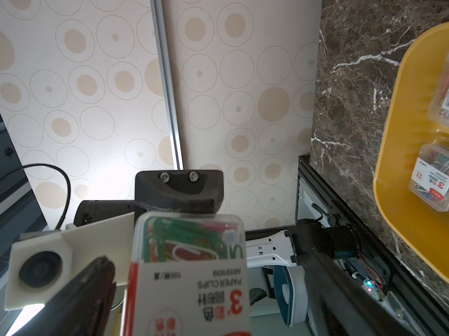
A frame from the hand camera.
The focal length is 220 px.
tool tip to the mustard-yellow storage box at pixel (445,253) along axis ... 0.120 m.
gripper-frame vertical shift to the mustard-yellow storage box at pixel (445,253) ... 0.141 m down.
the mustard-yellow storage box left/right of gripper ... Right.
